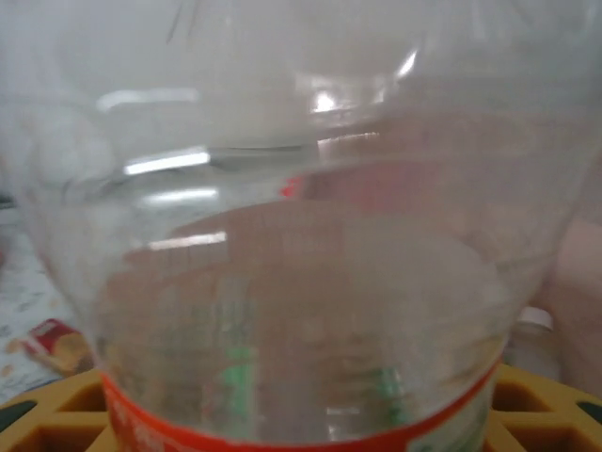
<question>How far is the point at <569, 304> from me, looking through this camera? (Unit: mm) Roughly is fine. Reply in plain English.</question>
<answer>I'd estimate 354 mm.</answer>
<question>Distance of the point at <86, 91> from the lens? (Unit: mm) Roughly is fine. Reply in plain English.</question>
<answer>That's 283 mm.</answer>
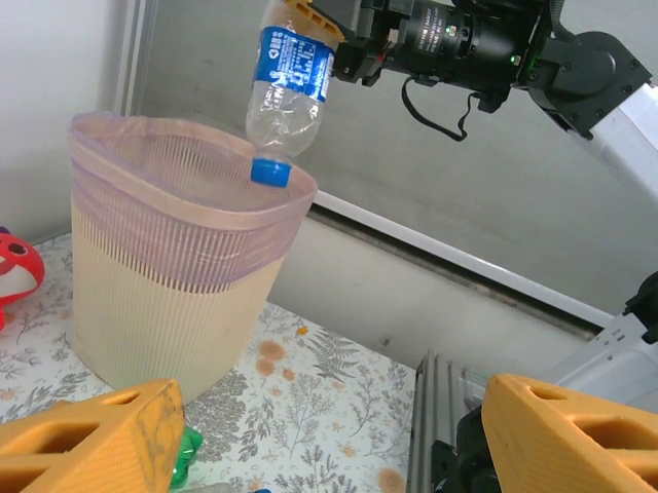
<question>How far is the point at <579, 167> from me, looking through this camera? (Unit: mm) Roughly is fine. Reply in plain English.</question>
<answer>I'd estimate 677 mm.</answer>
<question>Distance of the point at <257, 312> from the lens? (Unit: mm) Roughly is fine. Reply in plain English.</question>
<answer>That's 555 mm.</answer>
